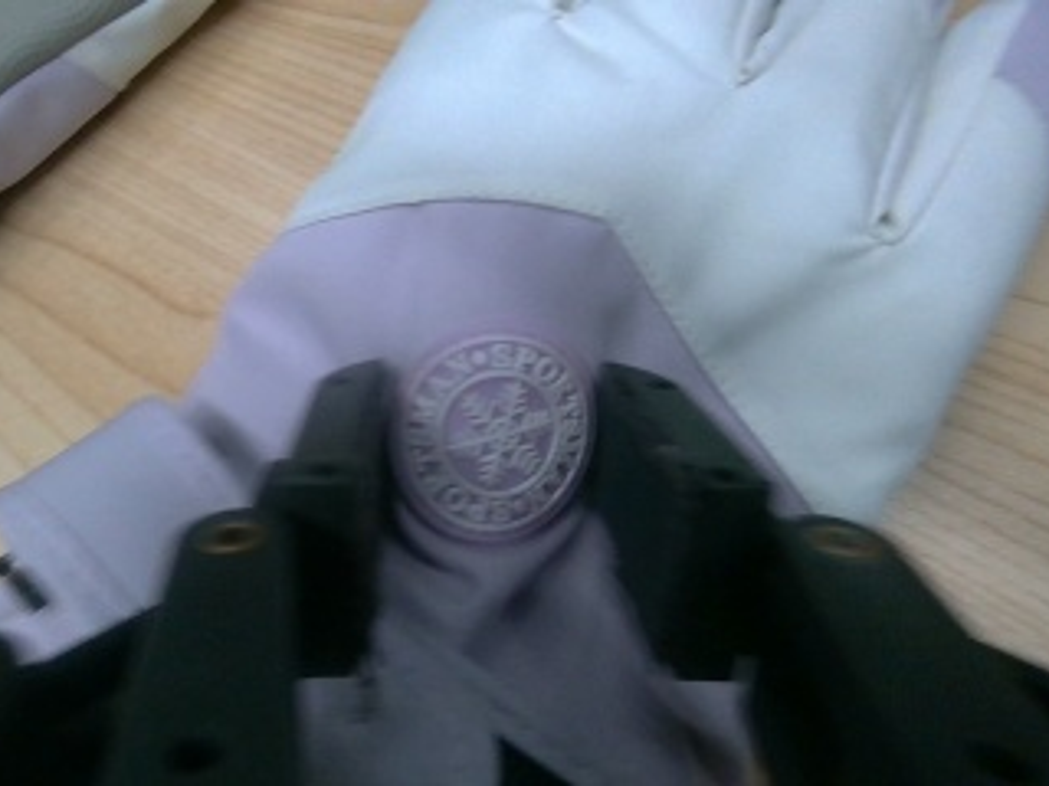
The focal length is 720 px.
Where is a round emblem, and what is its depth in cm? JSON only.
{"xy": [493, 424], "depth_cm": 9.3}
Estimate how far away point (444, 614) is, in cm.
9.0
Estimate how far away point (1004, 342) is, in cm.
12.4
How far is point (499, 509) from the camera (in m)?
0.093
